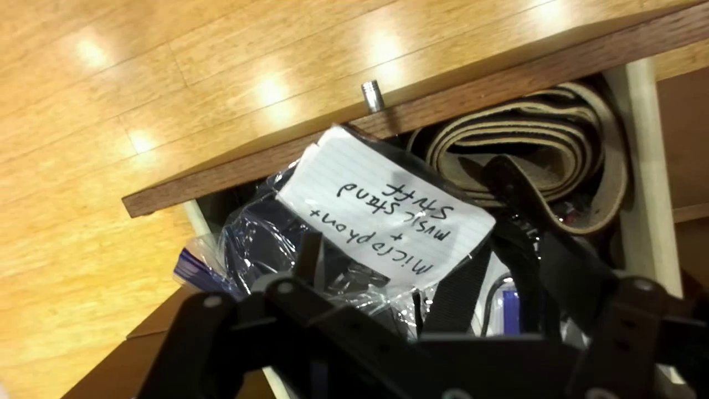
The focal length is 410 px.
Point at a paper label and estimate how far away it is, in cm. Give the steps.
Position in the image: (381, 210)
Edge pixels: (348, 256), (421, 161)
Apparent size = √((421 - 348)² + (256 - 161)²) = 120 px
Real size ≈ 7.7 cm
Depth = focal length · real size / apparent size = 410 · 7.7 / 120 = 26.3 cm
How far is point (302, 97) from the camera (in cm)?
125.7
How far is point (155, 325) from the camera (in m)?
0.648
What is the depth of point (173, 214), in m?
1.447
